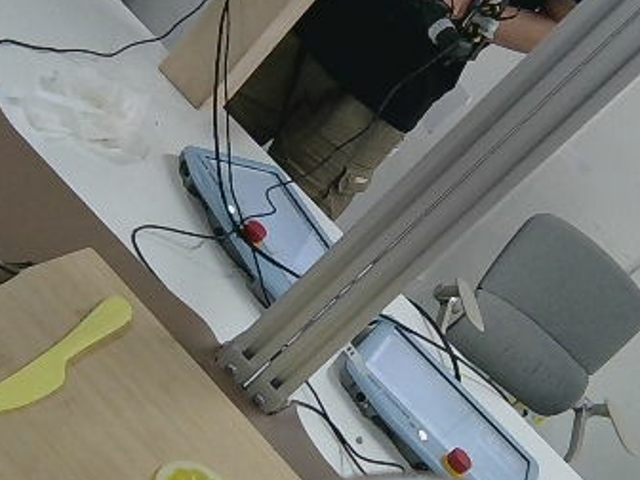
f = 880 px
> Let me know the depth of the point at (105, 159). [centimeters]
105.4
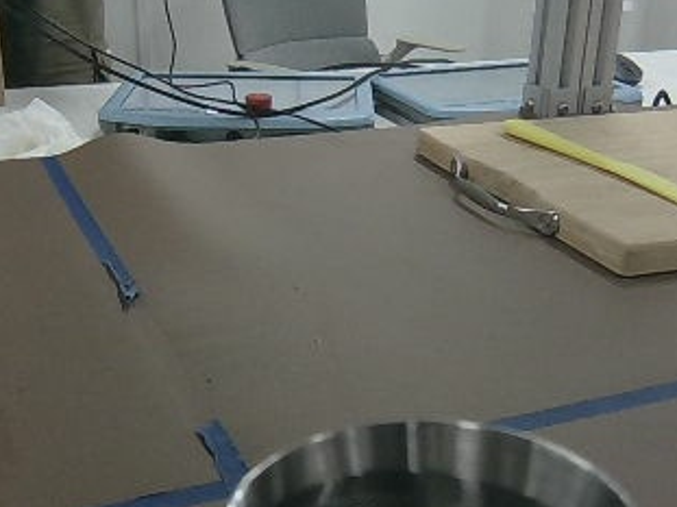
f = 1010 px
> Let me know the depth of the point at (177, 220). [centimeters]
56.1
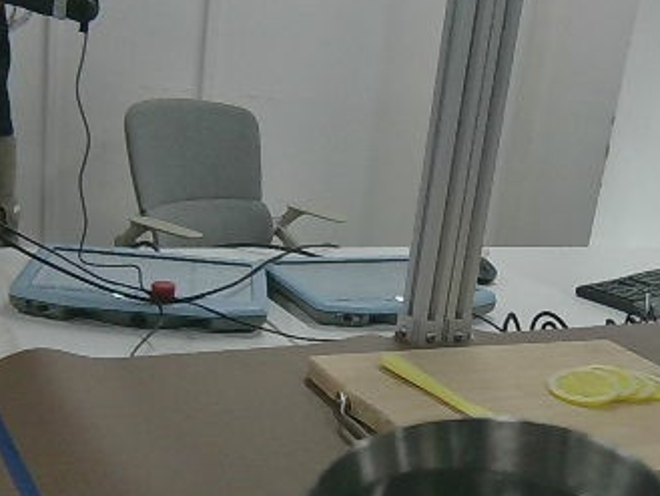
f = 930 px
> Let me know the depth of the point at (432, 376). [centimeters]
73.4
